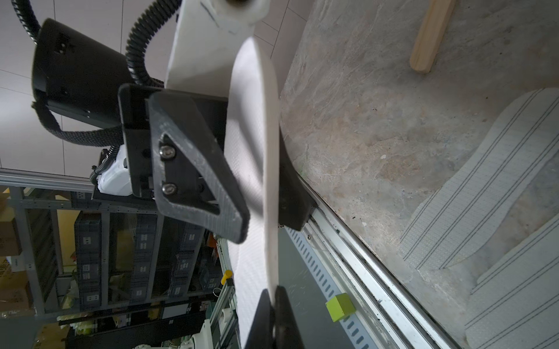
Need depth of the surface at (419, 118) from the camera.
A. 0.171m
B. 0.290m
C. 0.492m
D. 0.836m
B. 0.290m
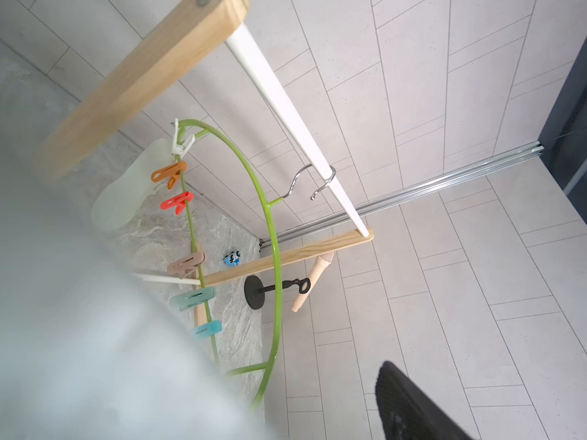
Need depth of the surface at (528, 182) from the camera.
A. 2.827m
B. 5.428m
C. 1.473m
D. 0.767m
D. 0.767m
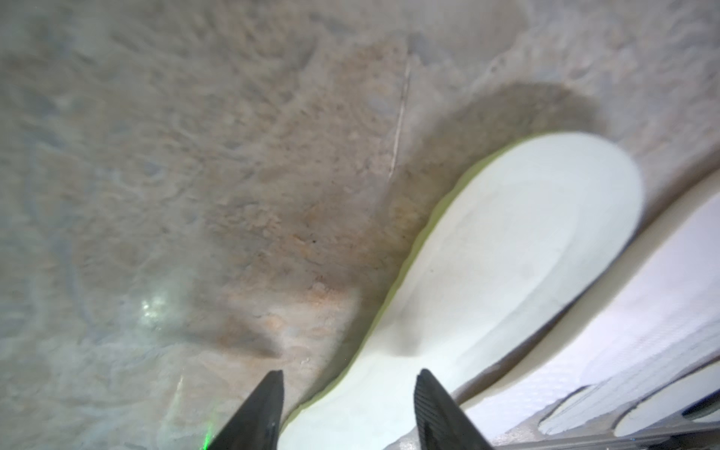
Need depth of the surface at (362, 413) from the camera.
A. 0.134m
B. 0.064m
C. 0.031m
A. 0.134m
